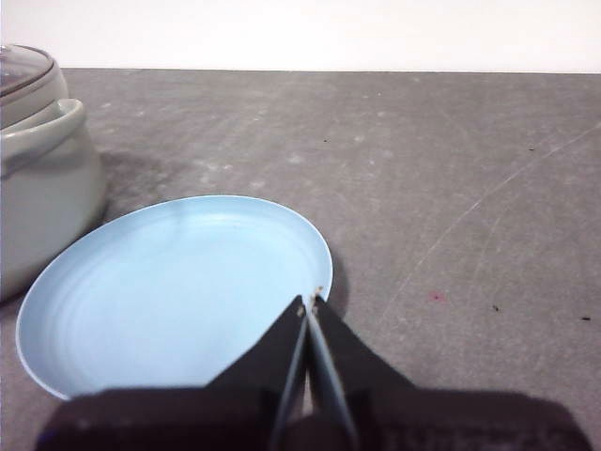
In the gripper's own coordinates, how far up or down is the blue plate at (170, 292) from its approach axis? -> Down: 8.3 cm.
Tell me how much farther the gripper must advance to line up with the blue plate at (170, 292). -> Approximately 15.0 cm.
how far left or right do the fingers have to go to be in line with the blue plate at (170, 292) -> Left: 9.8 cm.
